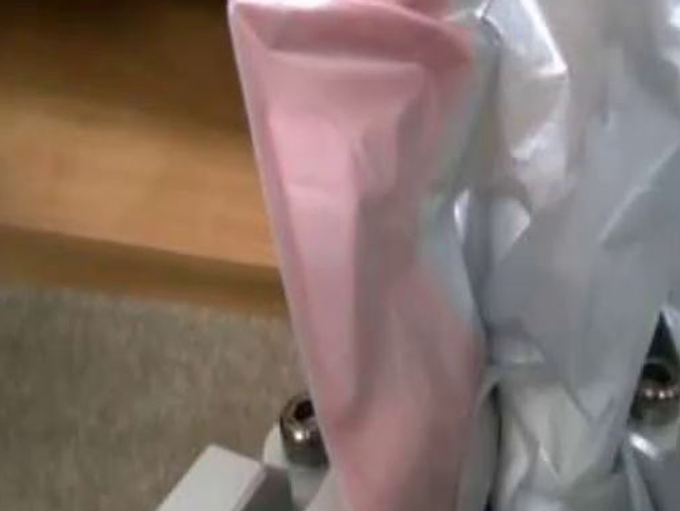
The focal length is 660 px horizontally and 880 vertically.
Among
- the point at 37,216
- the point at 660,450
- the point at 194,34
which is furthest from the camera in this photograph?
the point at 194,34

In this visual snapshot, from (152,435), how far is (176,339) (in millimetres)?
56

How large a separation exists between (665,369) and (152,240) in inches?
16.75

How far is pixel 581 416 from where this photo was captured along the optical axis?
0.089 meters

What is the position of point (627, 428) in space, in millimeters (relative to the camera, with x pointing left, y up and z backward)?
(-42, -19, -93)

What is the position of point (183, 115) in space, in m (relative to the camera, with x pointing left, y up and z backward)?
(0.116, 0.081, -0.531)

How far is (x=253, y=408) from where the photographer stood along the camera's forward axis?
19.78 inches

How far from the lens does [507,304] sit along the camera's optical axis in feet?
0.294

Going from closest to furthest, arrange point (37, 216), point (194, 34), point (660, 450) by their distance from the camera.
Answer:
point (660, 450), point (37, 216), point (194, 34)

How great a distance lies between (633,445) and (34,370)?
47.6 cm

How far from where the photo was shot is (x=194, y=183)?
506 millimetres

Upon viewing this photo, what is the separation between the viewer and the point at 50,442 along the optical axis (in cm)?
47.7

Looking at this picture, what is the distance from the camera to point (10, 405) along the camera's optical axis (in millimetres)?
485

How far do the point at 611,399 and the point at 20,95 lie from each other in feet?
1.694

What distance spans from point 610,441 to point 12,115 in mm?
508

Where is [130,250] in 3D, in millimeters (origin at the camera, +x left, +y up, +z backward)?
(140, 4, -484)

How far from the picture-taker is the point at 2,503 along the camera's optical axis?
1.504 feet

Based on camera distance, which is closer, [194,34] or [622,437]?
[622,437]

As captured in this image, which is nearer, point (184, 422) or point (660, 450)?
point (660, 450)

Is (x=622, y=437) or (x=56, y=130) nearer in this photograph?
(x=622, y=437)

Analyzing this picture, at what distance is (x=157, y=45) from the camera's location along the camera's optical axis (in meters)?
0.556

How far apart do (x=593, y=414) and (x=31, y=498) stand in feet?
1.467

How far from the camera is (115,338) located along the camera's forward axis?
51.3cm
